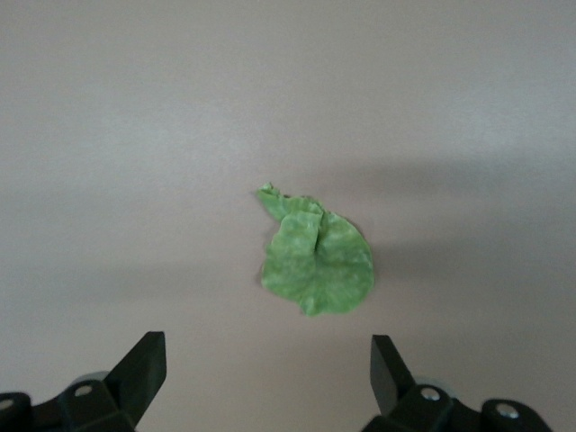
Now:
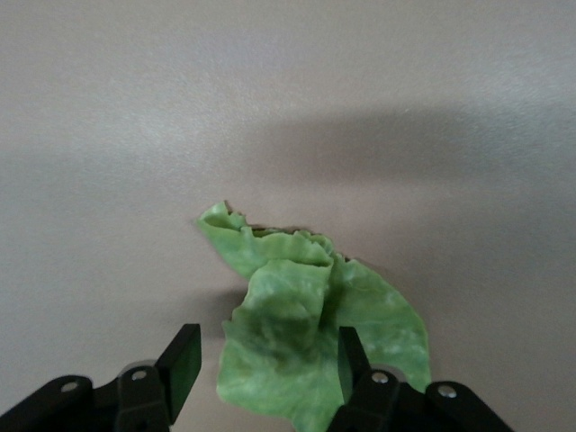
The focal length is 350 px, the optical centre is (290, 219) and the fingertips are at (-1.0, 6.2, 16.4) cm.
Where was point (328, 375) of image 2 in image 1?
[320, 272]
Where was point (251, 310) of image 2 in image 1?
[281, 237]
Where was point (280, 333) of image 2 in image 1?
[296, 247]
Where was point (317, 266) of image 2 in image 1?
[315, 214]
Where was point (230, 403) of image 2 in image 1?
[268, 289]
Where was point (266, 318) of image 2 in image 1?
[288, 241]
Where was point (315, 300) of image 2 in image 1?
[314, 231]
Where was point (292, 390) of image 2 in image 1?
[301, 280]
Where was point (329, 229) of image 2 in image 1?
[322, 196]
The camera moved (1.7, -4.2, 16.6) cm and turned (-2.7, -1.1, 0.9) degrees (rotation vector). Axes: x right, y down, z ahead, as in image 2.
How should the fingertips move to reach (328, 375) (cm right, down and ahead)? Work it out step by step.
In image 1: (320, 272)
Lens distortion: small
Without the rotation = (320, 272) rotated by (2.7, 1.1, -0.9) degrees = (327, 255)
Shift in y = 255 - 375 = -120 px
Pixels from centre = 255 - 219 = 36 px
Depth = (focal length * move down - pixels from centre * move ahead) / shift = (350 * (-4.2) - 36 * 16.6) / (-120) = (-1470 - 597.6) / (-120) = -2067.6 / (-120) = 17.2 cm
Right of the camera = (x - centre x) * depth / focal length = (328 - 290) * 17.2 / 350 = 1.9 cm
Down from the camera = (y - centre y) * depth / focal length = (375 - 219) * 17.2 / 350 = 7.7 cm
From the fingertips = (right, down, depth) - fingertips = (1.9, 7.7, 17.2) - (-1.0, 6.2, 16.4) = (2.9, 1.5, 0.8) cm
Is that point where the fingertips would close? maybe
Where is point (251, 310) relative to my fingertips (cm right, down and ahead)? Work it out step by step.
In image 1: (281, 237)
Lens distortion: small
Without the rotation = (281, 237) rotated by (2.7, 1.1, -0.9) degrees = (288, 221)
Shift in y = 221 - 310 = -89 px
Pixels from centre = 221 - 219 = 2 px
Depth = (focal length * move down - pixels from centre * move ahead) / shift = (350 * (-4.2) - 2 * 16.6) / (-89) = (-1470 - 33.2) / (-89) = -1503.2 / (-89) = 16.9 cm
Right of the camera = (x - centre x) * depth / focal length = (251 - 290) * 16.9 / 350 = -1.9 cm
Down from the camera = (y - centre y) * depth / focal length = (310 - 219) * 16.9 / 350 = 4.4 cm
From the fingertips = (right, down, depth) - fingertips = (-1.9, 4.4, 16.9) - (-1.0, 6.2, 16.4) = (-0.9, -1.8, 0.5) cm
Is that point where the fingertips would close? no
